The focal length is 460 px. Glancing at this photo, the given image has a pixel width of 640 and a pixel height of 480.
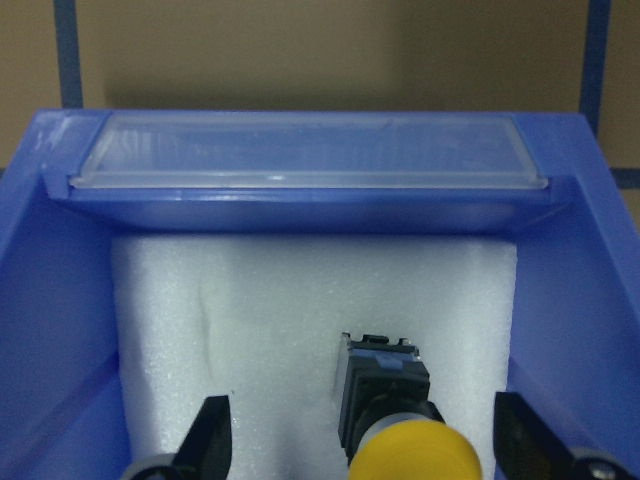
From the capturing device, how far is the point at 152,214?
0.563 ft

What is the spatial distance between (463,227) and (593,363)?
0.067m

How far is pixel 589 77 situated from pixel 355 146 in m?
0.129

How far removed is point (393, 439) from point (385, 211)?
77 millimetres

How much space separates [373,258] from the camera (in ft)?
0.647

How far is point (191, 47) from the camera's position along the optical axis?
206mm

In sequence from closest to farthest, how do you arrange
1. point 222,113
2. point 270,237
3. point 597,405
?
1. point 597,405
2. point 222,113
3. point 270,237

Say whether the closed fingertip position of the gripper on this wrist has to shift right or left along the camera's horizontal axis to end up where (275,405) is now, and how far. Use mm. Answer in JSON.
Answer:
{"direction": "left", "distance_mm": 33}

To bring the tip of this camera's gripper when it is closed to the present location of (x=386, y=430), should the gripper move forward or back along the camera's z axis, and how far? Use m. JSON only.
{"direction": "back", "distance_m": 0.032}

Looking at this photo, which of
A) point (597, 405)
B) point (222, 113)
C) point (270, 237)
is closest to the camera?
point (597, 405)

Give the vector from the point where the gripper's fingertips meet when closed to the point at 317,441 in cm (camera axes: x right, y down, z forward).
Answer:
(-1.5, 3.2, 4.8)

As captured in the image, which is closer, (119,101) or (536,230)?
(536,230)

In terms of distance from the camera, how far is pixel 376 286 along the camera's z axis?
0.198m

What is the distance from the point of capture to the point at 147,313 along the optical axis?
19.9cm

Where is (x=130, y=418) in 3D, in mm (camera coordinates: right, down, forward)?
(-86, 79, 206)

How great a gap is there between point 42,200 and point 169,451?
12.5 cm

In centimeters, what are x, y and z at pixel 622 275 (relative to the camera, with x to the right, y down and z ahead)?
(8.5, 1.0, 13.1)

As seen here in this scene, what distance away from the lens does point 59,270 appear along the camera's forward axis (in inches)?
6.29

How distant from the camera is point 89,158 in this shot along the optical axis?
155 mm

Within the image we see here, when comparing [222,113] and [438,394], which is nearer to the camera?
[222,113]

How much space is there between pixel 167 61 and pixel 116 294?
10.5 centimetres

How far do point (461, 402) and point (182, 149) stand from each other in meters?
0.158

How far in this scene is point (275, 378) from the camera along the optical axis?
20.4 centimetres

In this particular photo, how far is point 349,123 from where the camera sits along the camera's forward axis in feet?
0.547

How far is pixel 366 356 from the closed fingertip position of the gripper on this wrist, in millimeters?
21

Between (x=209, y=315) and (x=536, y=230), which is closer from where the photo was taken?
(x=536, y=230)

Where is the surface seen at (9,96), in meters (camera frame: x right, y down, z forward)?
(-0.142, -0.066, 0.209)
